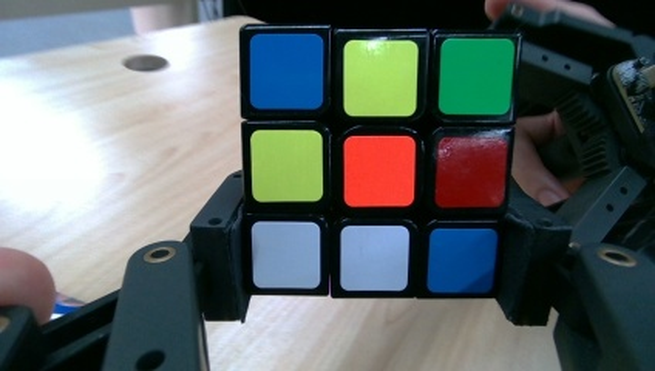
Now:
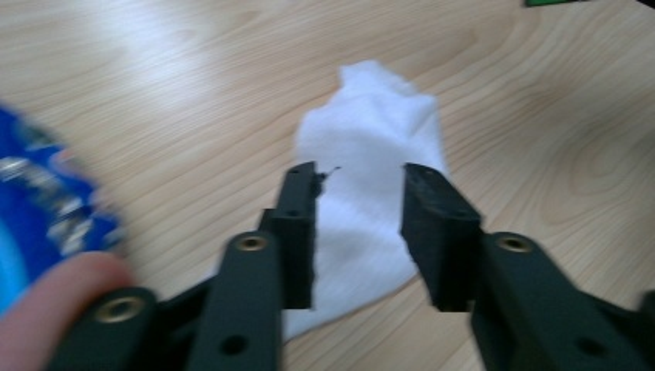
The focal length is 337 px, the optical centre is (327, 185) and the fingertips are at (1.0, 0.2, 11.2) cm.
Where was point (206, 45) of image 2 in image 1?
[138, 184]
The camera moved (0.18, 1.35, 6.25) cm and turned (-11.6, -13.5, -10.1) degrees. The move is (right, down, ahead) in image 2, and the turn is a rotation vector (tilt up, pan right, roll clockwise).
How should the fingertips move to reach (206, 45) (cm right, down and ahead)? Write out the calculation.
Same point in image 1: (138, 184)
Lens distortion: small
Corrected for the turn = (138, 184) rotated by (11.6, 13.5, 10.1) degrees = (236, 94)
Disparity in y = 94 - 45 = 49 px
Pixels from centre = 94 - 185 = -91 px
Depth = (focal length · move down - pixels from centre · move ahead) / disparity = (337 · 1.35 - (-91) · 6.25) / 49 = (454.95 - (-568.75)) / 49 = 1023.7 / 49 = 20.9 cm
Right of the camera = (x - centre x) · depth / focal length = (206 - 327) · 20.9 / 337 = -7.5 cm
Down from the camera = (y - centre y) · depth / focal length = (45 - 185) · 20.9 / 337 = -8.7 cm
From the fingertips = (right, down, depth) - fingertips = (-7.5, -8.7, 20.9) - (1.0, 0.2, 11.2) = (-8.5, -8.9, 9.7) cm
Between the fingers? no
